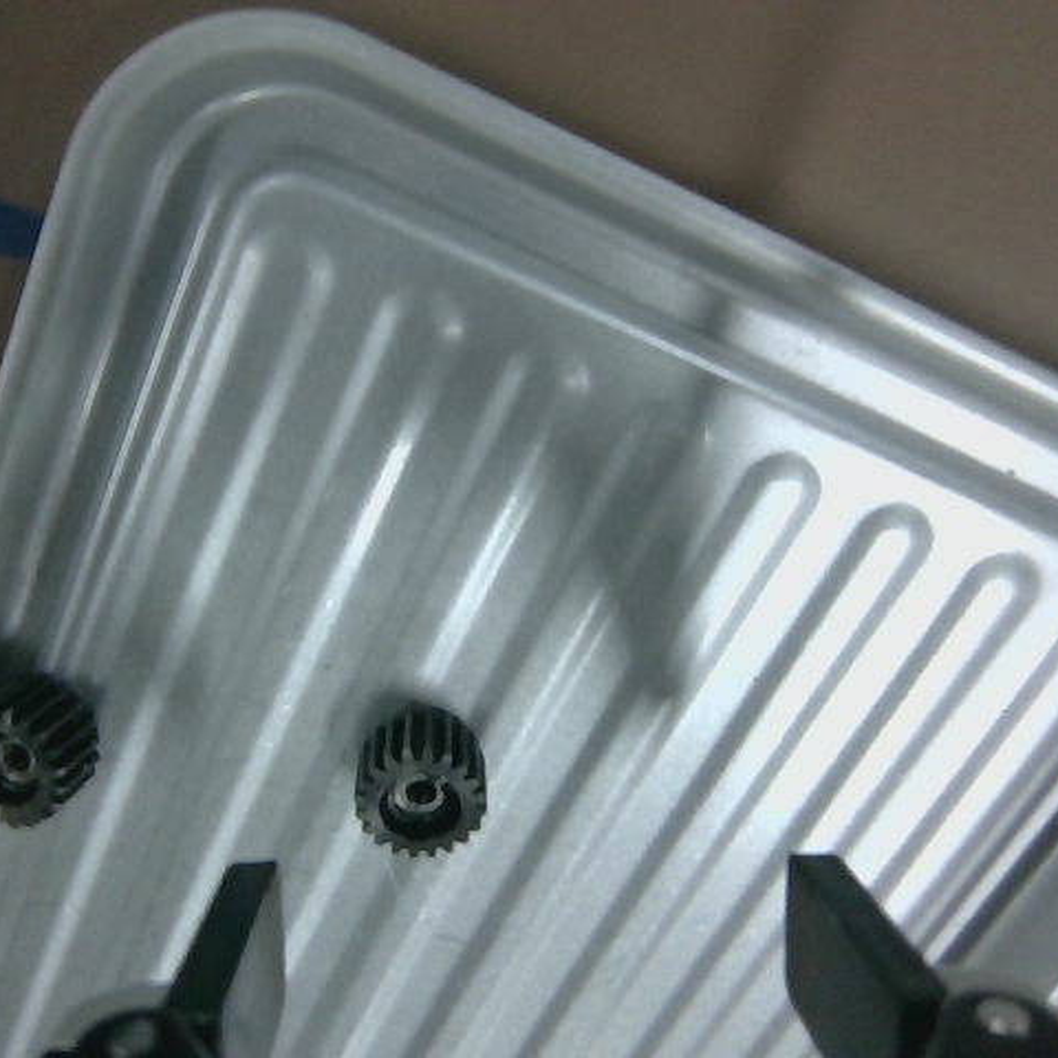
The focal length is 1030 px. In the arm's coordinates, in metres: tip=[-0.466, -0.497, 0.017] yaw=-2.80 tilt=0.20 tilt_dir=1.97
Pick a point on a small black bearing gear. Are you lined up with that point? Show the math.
Small black bearing gear: at (422, 792)
Spot straight below the gripper: (520, 825)
Error right in the image ≈ -0.016 m
Error up in the image ≈ 0.013 m
Image right, in the arm's axes = (cos(yaw), sin(yaw)) = (cos(-2.80), sin(-2.80)) = (-0.942, -0.335)
Image up, in the arm's axes = (-sin(yaw), cos(yaw)) = (0.335, -0.942)
Move = error right * image right + error up * image up = -0.016 * (-0.942, -0.335) + 0.013 * (0.335, -0.942) = (0.019, -0.007) m
Target = tip + move = (-0.466, -0.497) + (0.019, -0.007) = (-0.447, -0.504) m
Distance to move = sqrt(0.019^2 + (-0.007)^2) = 0.02025 m
Lined up (within 0.02 m)? 0.02025 >= 0.02, so no
